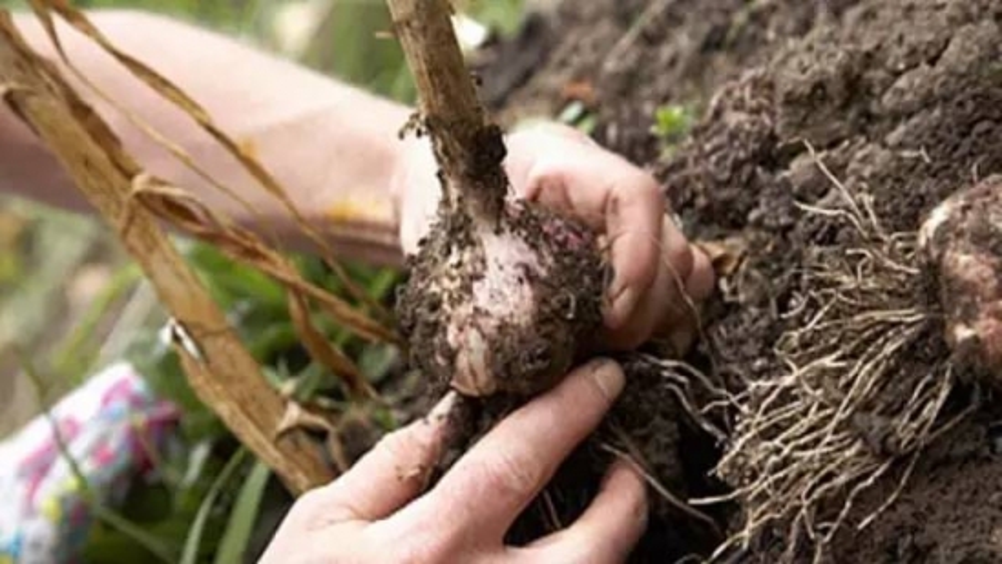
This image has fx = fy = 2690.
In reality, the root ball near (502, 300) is 6.6 centimeters wide.
